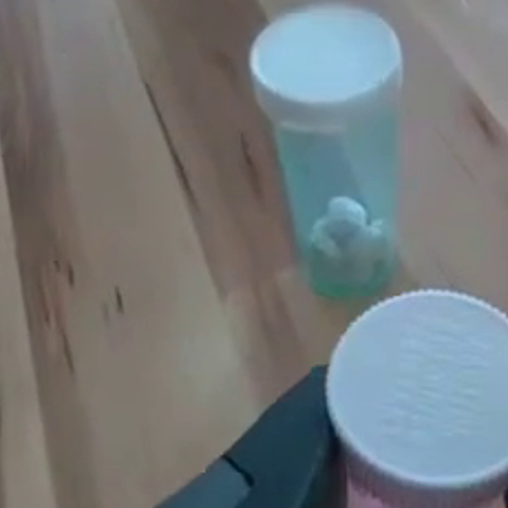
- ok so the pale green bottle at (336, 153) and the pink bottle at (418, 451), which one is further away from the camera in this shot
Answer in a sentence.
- Of the pale green bottle at (336, 153) and the pink bottle at (418, 451), the camera is farther from the pale green bottle.
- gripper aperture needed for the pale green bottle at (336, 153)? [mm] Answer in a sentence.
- The pale green bottle at (336, 153) is roughly 24mm across.
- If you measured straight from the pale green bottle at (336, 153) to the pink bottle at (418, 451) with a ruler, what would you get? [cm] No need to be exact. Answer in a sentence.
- Between the pale green bottle at (336, 153) and the pink bottle at (418, 451), the distance is 7cm.
